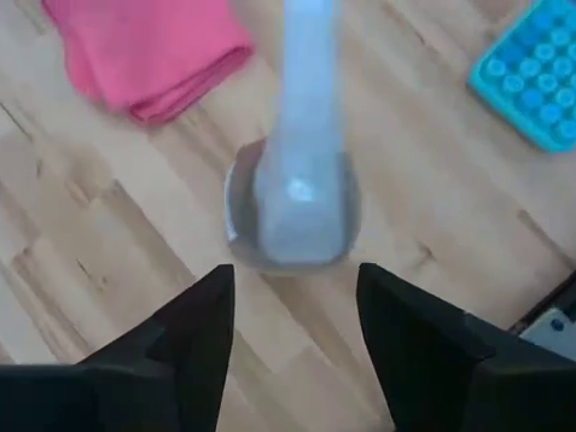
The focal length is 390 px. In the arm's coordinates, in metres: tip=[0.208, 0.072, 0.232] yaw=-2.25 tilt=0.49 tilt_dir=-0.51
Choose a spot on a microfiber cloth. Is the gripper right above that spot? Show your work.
Microfiber cloth: pixel (156, 47)
Where the gripper would land: (299, 269)
Error right in the image ≈ -0.126 m
Error up in the image ≈ 0.199 m
Image right, in the arm's axes = (cos(yaw), sin(yaw)) = (cos(-2.25), sin(-2.25)) = (-0.628, -0.778)
Image up, in the arm's axes = (-sin(yaw), cos(yaw)) = (0.778, -0.628)
Move = error right · image right + error up · image up = -0.126 · (-0.628, -0.778) + 0.199 · (0.778, -0.628) = (0.234, -0.027) m
Goal = tip + move = (0.208, 0.072) + (0.234, -0.027) = (0.442, 0.045) m
Length of the move = √(0.234² + (-0.027)²) = 0.236 m
Lined up (within 0.02 m)? 0.236 ≥ 0.02, so no
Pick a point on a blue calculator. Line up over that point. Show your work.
Blue calculator: pixel (558, 70)
Where the gripper would land: (299, 269)
Error right in the image ≈ 0.222 m
Error up in the image ≈ 0.168 m
Image right, in the arm's axes = (cos(yaw), sin(yaw)) = (cos(-2.25), sin(-2.25)) = (-0.628, -0.778)
Image up, in the arm's axes = (-sin(yaw), cos(yaw)) = (0.778, -0.628)
Move = error right · image right + error up · image up = 0.222 · (-0.628, -0.778) + 0.168 · (0.778, -0.628) = (-0.009, -0.278) m
Goal = tip + move = (0.208, 0.072) + (-0.009, -0.278) = (0.199, -0.206) m
Length of the move = √((-0.009)² + (-0.278)²) = 0.278 m
Lined up before the move (within 0.02 m)? 0.278 ≥ 0.02, so no
